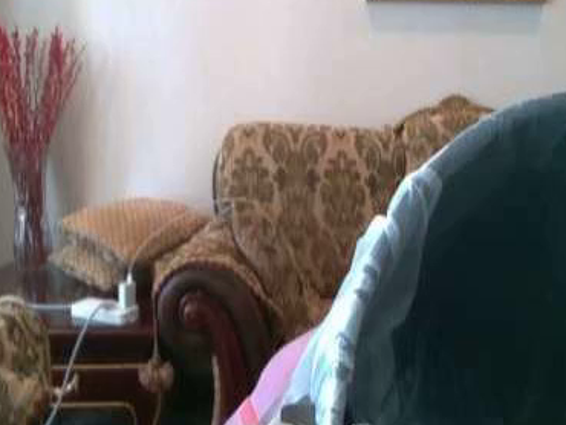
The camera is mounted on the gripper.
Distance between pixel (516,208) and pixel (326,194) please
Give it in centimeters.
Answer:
159 cm
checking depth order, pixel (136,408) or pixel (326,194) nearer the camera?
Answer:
Pixel (136,408)
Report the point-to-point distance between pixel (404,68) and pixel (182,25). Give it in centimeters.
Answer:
93 cm
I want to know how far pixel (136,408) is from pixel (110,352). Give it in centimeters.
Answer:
14 cm
